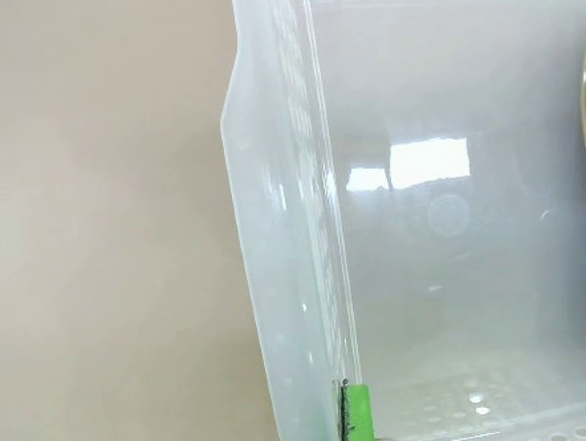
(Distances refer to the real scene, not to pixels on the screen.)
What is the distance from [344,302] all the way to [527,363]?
9.8cm

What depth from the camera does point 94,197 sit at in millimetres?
237

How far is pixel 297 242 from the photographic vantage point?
0.325ft

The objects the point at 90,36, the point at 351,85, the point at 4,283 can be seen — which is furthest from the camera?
the point at 4,283

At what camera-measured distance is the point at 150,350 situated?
242 mm

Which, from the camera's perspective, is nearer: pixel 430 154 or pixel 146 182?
pixel 430 154

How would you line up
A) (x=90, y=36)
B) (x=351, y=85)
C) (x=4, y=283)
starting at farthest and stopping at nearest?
(x=4, y=283) > (x=90, y=36) > (x=351, y=85)

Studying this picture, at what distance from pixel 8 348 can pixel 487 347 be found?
0.288 metres

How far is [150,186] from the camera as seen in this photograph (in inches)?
9.00

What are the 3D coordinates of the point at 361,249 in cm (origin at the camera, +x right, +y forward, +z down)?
(3.0, 20.8, 1.2)

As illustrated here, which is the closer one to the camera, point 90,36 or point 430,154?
point 430,154

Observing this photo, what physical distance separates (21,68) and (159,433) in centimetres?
22.5

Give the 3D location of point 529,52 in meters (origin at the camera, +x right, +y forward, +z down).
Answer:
(0.101, 0.183, -0.075)

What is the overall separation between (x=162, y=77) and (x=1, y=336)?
198 millimetres

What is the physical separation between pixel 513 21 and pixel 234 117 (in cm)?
15.5

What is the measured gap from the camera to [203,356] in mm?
235

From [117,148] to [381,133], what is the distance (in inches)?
5.07

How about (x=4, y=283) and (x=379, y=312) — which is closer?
(x=379, y=312)

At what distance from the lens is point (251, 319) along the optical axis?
0.741ft

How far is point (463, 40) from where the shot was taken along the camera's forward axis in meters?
0.185

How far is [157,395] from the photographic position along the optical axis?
0.246 m

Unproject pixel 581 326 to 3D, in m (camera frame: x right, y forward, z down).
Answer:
(0.143, 0.205, 0.050)

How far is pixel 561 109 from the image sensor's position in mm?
187
